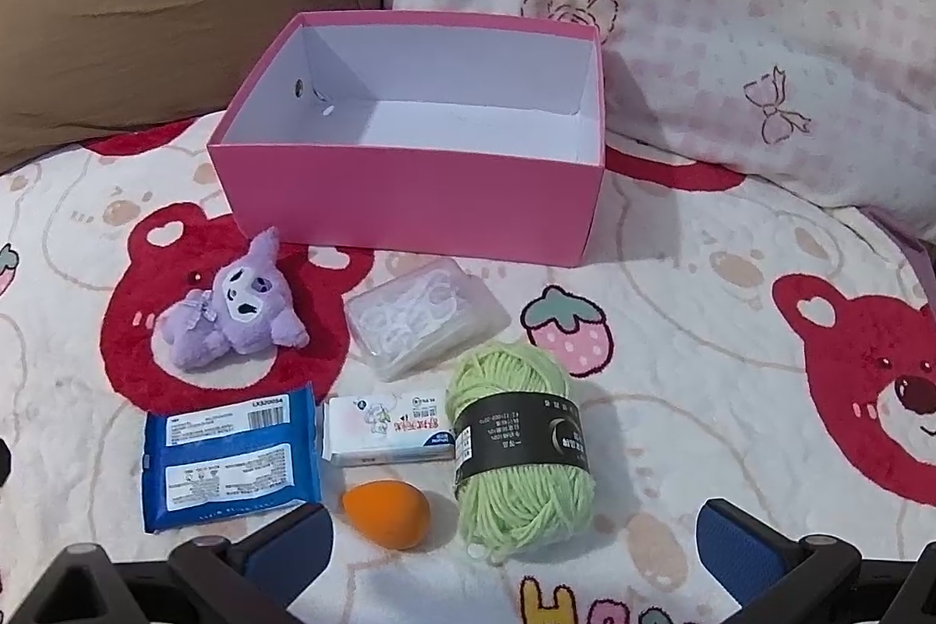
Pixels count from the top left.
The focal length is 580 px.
If columns are counted from the image's left edge, is the plush toy's column number minus the sponge egg at (386, 515)'s negative or positive? Answer: negative
The wipes pack sits toward which compass direction, east or west, if this photo was taken with the camera level and looking south? Answer: east
If a waterline drawn on the image rose steadily from its bottom edge, which of the wipes pack or the plush toy would it reach first? Answer: the wipes pack
To push the wipes pack off the nearer of the photo's left and right edges, which side of it do I poke, left or right? Answer: right
To slide the plush toy away from the centre of the photo, which side of it should you push on, left or right? Answer: right
